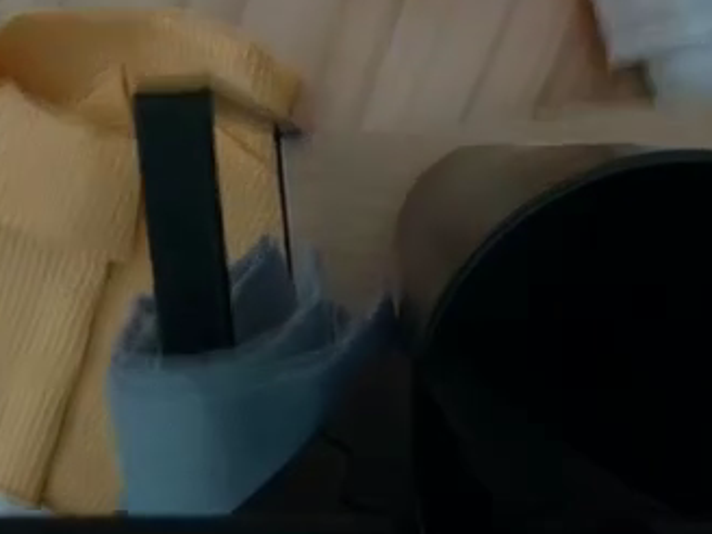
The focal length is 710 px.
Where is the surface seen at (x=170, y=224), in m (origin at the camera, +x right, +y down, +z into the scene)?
(-0.026, -0.006, 0.099)

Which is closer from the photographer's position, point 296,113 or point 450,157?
point 450,157

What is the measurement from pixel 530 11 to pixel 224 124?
0.404ft

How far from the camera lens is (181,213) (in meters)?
0.099

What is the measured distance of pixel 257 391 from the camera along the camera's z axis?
98 mm

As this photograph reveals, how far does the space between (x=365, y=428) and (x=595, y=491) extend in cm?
2.5

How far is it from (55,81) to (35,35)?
0.055 ft

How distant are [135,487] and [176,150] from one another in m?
0.050

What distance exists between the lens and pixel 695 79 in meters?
0.243

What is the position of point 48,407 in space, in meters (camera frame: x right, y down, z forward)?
(-0.123, 0.056, 0.281)

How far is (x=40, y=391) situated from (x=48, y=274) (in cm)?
5.0

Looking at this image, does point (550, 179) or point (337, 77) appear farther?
point (337, 77)

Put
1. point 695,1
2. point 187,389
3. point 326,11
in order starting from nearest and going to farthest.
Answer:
point 187,389 < point 695,1 < point 326,11

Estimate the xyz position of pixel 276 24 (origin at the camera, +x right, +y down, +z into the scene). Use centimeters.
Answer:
(-3.0, -9.3, 26.9)

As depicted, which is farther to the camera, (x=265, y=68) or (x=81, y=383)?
(x=81, y=383)

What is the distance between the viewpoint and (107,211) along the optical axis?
0.821 ft

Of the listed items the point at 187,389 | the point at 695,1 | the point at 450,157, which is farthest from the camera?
the point at 695,1

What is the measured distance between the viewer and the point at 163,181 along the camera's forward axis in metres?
0.098

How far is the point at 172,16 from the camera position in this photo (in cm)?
25.2

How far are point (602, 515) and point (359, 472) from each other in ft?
0.072

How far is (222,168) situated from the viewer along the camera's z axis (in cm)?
26.0

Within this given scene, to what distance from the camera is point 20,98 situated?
0.803 ft

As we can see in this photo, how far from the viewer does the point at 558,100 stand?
26.9 centimetres
